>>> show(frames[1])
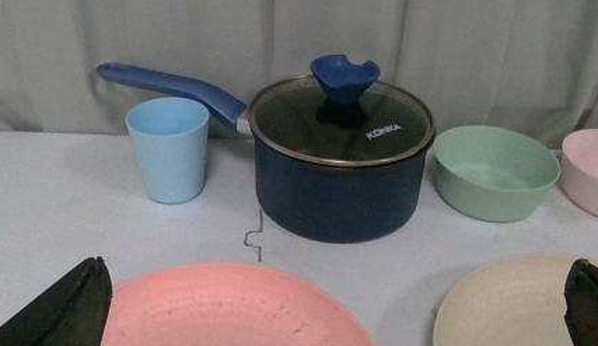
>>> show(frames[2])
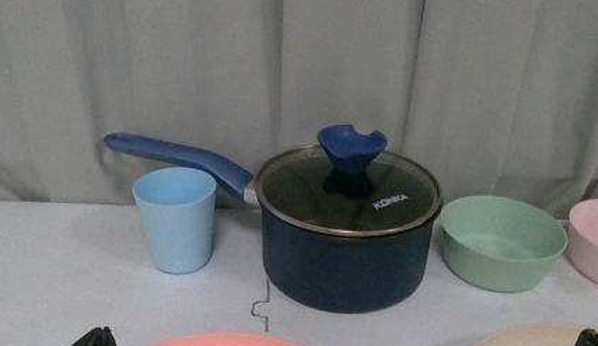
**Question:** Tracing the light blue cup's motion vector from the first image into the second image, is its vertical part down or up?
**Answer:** down

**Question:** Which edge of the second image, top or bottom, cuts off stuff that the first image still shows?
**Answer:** bottom

